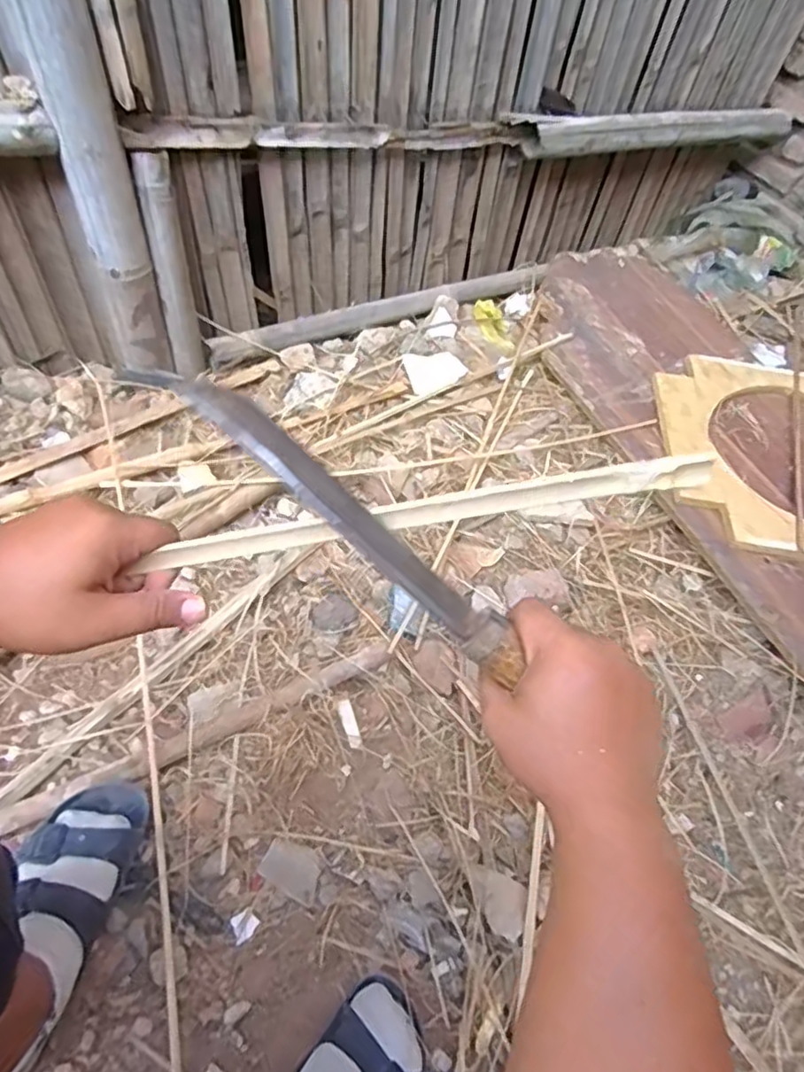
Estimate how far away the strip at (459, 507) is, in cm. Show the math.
Edges: (147, 555), (713, 467)
Actual size ≈ 34.7 cm
Size in the image = sqrt((713 - 147)^2 + (555 - 467)^2) = 573 px
Focal length ≈ 630 px
Depth = focal length * actual size / size in the image = 630 * 34.7 / 573 = 38.2 cm
